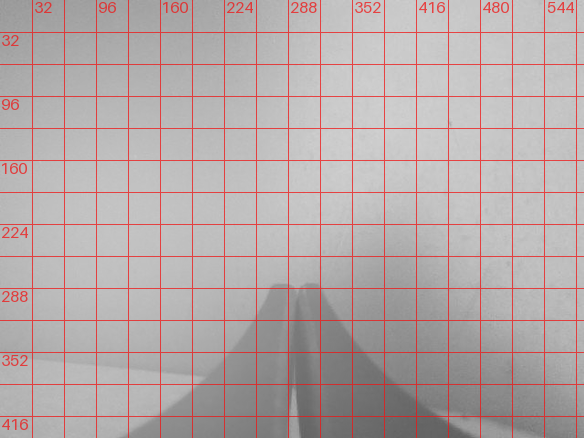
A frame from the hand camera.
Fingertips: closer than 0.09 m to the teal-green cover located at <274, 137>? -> No.
